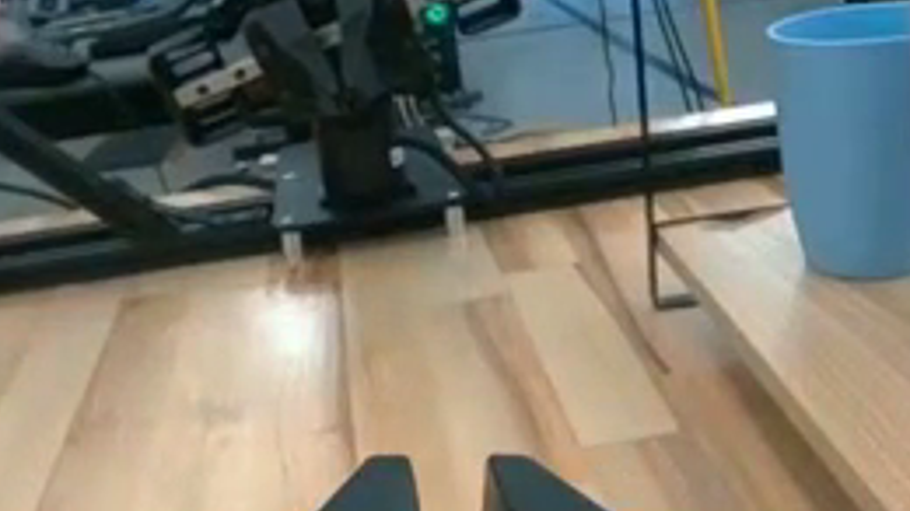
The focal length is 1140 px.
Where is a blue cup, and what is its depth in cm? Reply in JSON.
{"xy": [841, 50], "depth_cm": 43.5}
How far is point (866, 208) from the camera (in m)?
0.46
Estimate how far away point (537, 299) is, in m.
0.61
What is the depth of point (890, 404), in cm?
37.9
